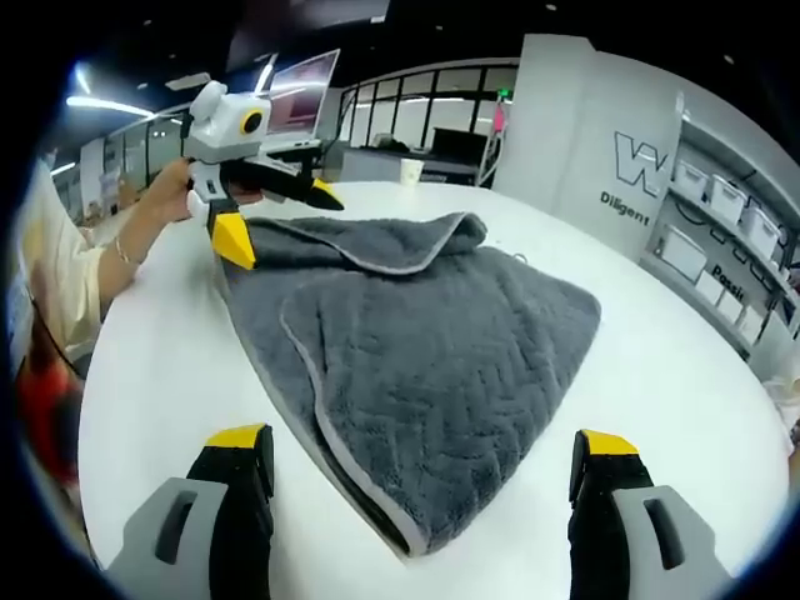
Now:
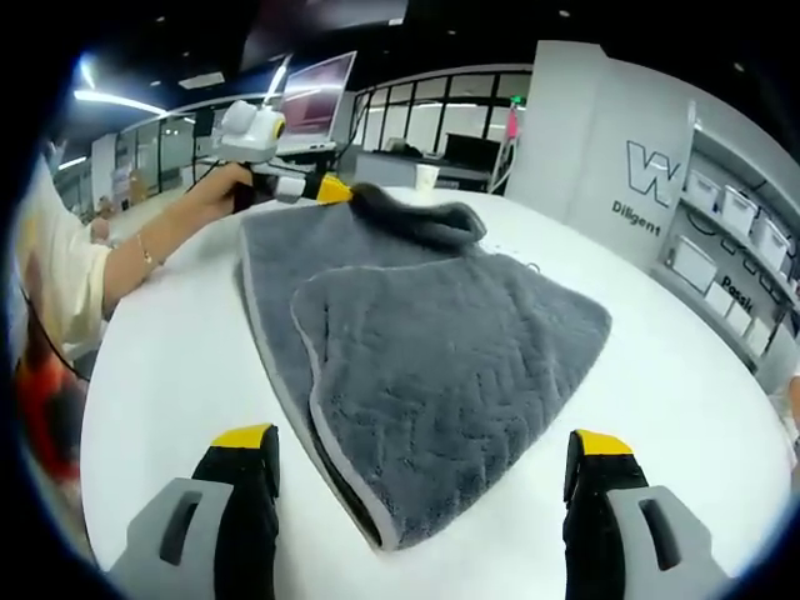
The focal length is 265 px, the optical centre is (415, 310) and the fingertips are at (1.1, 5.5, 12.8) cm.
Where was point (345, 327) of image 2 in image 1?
[342, 332]
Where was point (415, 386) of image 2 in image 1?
[419, 388]
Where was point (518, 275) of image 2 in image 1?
[506, 267]
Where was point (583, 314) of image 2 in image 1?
[572, 302]
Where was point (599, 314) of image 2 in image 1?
[589, 302]
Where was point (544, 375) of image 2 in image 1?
[543, 367]
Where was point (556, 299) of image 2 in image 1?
[545, 288]
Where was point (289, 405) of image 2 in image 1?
[289, 415]
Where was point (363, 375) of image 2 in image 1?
[365, 381]
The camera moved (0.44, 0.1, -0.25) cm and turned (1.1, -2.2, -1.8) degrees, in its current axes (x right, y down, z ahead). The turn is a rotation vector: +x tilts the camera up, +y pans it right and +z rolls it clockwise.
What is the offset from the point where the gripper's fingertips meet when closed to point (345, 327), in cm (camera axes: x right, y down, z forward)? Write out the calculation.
Match in image 1: (342, 332)
Lens distortion: small
Corrected for the turn = (342, 332) rotated by (-1.1, 2.2, 1.8) degrees = (352, 335)
Parallax in y = 335 - 327 = 8 px, too small to triangulate
Estimated depth ~ 19.5 cm
Right of the camera = (x - centre x) * depth / focal length = (345 - 415) * 19.5 / 265 = -5.2 cm
Down from the camera = (y - centre y) * depth / focal length = (327 - 310) * 19.5 / 265 = 1.3 cm
From the fingertips = (right, down, depth) - fingertips = (-5.2, 1.3, 19.5) - (1.1, 5.5, 12.8) = (-6.3, -4.2, 6.7) cm
Between the fingers? no
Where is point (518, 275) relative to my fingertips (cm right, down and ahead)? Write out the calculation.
Match in image 1: (506, 267)
Lens distortion: small
Corrected for the turn = (506, 267) rotated by (-1.1, 2.2, 1.8) degrees = (519, 275)
Parallax in x = 519 - 518 = 1 px, too small to triangulate
Estimated depth ~ 31.2 cm
Right of the camera ~ 12.9 cm
Down from the camera ~ -4.4 cm
From the fingertips = (right, down, depth) - fingertips = (12.9, -4.4, 31.2) - (1.1, 5.5, 12.8) = (11.8, -9.9, 18.4) cm
Between the fingers? no
